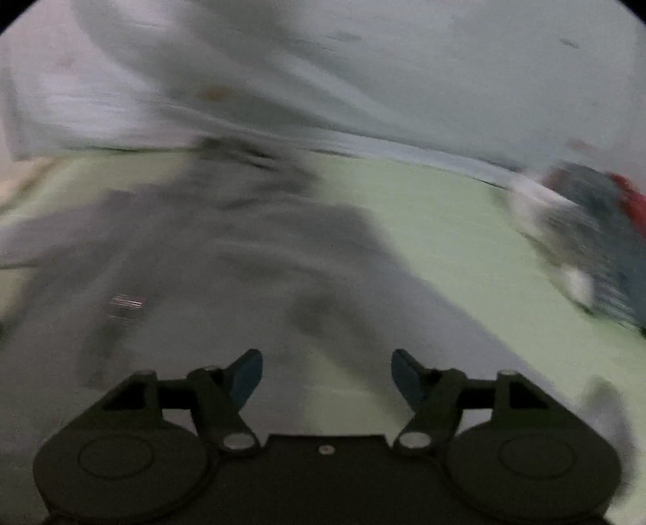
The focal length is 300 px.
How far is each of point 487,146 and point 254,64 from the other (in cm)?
48.8

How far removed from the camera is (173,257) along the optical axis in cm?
28.4

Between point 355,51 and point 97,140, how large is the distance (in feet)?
1.941

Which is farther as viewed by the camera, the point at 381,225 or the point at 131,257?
the point at 381,225

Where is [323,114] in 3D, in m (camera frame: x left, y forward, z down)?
(0.017, 0.514, -0.304)

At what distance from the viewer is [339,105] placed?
0.496 meters

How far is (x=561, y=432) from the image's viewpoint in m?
0.046

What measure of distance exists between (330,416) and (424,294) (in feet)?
0.523

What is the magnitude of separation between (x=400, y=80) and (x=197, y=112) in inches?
15.78

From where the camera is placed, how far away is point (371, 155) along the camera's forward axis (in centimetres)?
55.5

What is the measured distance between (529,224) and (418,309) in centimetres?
30.7

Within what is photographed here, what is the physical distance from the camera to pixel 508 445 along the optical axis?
0.155 ft

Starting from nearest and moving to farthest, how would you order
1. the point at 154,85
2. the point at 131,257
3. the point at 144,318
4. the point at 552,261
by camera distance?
the point at 144,318 < the point at 131,257 < the point at 552,261 < the point at 154,85

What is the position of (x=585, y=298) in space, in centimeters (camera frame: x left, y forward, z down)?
(-33.5, 29.6, 2.9)

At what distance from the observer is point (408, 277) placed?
0.314m

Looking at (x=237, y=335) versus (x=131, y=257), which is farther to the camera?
(x=131, y=257)

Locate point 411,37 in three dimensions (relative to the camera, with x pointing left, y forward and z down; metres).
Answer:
(-0.134, 0.384, -0.405)

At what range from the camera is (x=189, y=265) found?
280 mm

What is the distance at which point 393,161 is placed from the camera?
22.00 inches

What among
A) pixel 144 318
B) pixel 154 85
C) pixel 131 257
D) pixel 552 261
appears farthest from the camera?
pixel 154 85

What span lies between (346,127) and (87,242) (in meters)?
0.484

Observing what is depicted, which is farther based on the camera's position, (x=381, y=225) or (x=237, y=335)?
(x=381, y=225)

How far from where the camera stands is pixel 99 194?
1.278 ft
